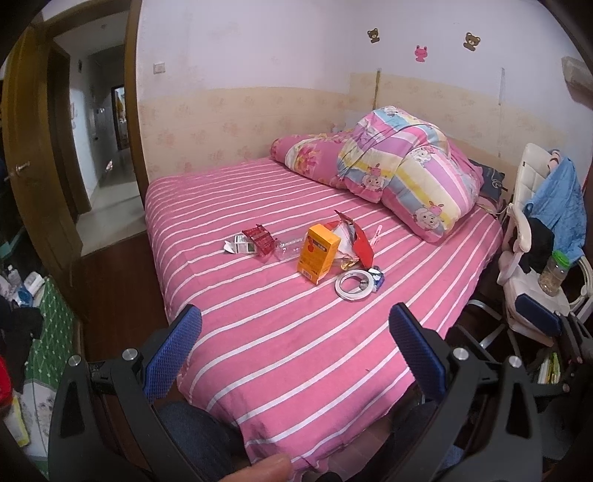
### Point to a pink striped bed.
x=282, y=334

